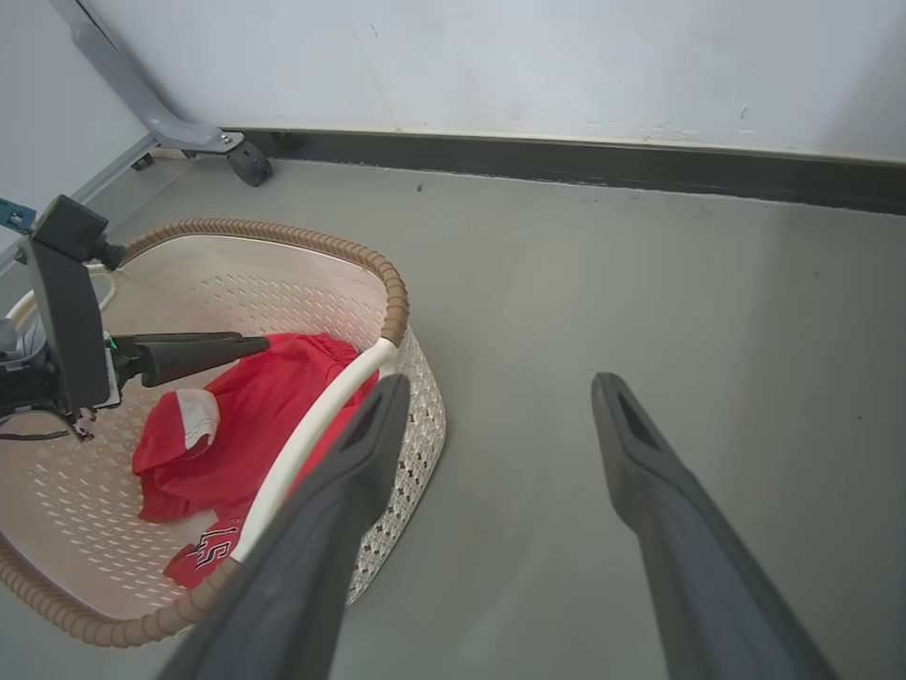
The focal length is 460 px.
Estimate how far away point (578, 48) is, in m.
0.384
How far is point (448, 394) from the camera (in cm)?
38.7
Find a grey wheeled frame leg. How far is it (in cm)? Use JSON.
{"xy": [180, 135], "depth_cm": 66.4}
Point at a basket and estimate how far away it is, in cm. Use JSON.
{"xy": [213, 275], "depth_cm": 37.9}
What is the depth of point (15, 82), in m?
0.552
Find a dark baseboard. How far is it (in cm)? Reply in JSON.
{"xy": [877, 187], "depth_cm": 36.2}
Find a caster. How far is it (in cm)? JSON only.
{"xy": [251, 166], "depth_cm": 64.3}
